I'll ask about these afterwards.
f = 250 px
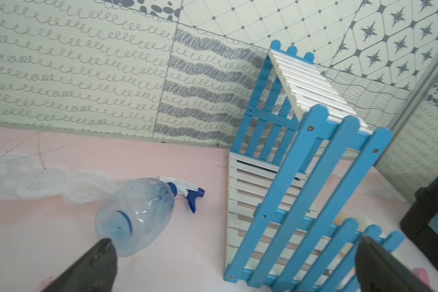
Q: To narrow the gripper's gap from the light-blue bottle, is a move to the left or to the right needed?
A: left
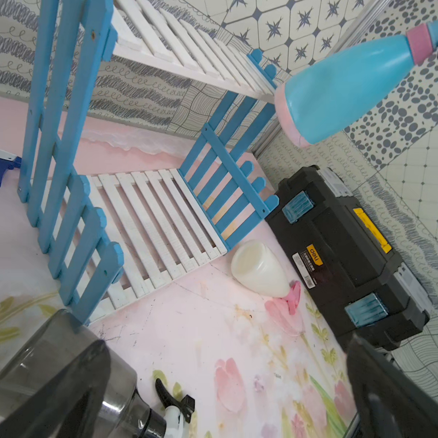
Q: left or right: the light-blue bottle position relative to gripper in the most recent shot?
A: right
